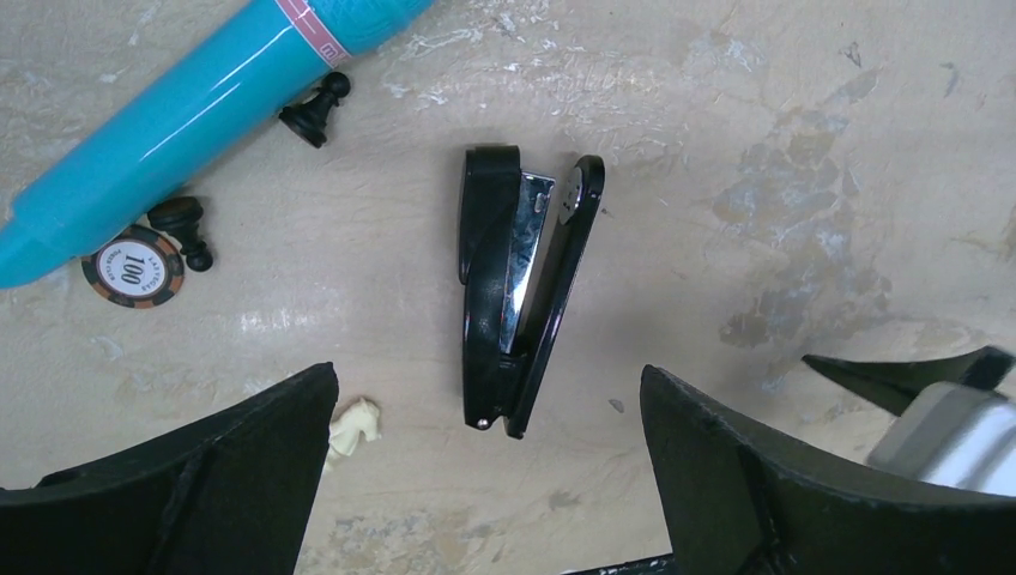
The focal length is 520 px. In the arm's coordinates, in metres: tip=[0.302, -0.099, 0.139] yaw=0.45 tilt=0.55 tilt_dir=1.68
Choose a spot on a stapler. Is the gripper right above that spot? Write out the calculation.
Stapler: pixel (516, 300)
Where the gripper would land: (447, 260)
Offset right in the image ≈ 0.032 m
Offset up in the image ≈ -0.015 m
Image right, in the arm's axes = (cos(yaw), sin(yaw)) = (cos(0.45), sin(0.45)) = (0.900, 0.435)
Image up, in the arm's axes = (-sin(yaw), cos(yaw)) = (-0.435, 0.900)
Move = offset right × image right + offset up × image up = 0.032 × (0.900, 0.435) + (-0.015) × (-0.435, 0.900) = (0.035, 0.000) m
Goal = tip + move = (0.302, -0.099) + (0.035, 0.000) = (0.337, -0.099) m
Distance to move = √(0.035² + 0.000²) = 0.035 m
Lined up (within 0.02 m)? 0.035 ≥ 0.02, so no
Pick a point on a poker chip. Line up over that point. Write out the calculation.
Poker chip: pixel (133, 267)
Where the gripper would land: (447, 260)
Offset right in the image ≈ -0.143 m
Offset up in the image ≈ 0.005 m
Image right, in the arm's axes = (cos(yaw), sin(yaw)) = (cos(0.45), sin(0.45)) = (0.900, 0.435)
Image up, in the arm's axes = (-sin(yaw), cos(yaw)) = (-0.435, 0.900)
Move = offset right × image right + offset up × image up = -0.143 × (0.900, 0.435) + 0.005 × (-0.435, 0.900) = (-0.131, -0.058) m
Goal = tip + move = (0.302, -0.099) + (-0.131, -0.058) = (0.171, -0.157) m
Distance to move = √((-0.131)² + (-0.058)²) = 0.143 m
Lined up before moving (within 0.02 m)? 0.143 ≥ 0.02, so no
